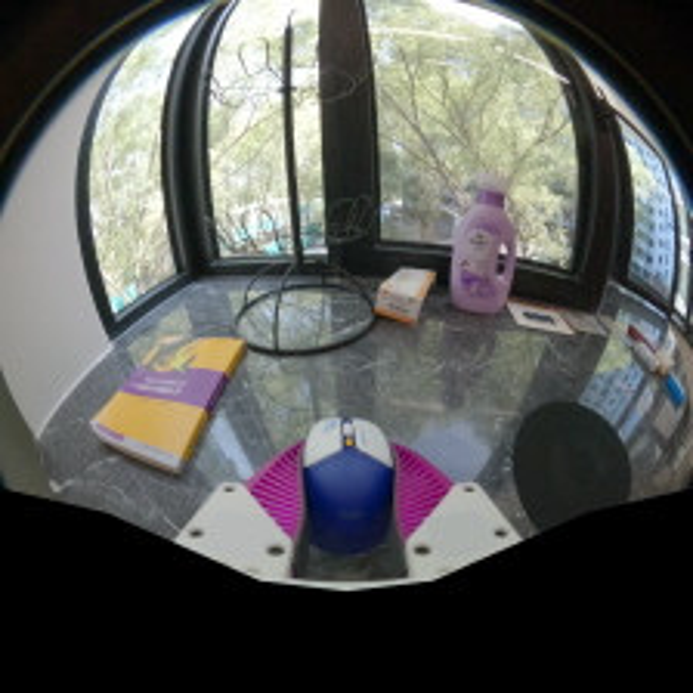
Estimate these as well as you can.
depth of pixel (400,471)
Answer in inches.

4.7

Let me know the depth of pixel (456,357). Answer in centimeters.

37.4

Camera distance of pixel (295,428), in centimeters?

27.8

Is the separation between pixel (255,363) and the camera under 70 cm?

Yes.

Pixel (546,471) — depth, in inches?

7.9

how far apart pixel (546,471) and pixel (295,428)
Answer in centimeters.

27.9

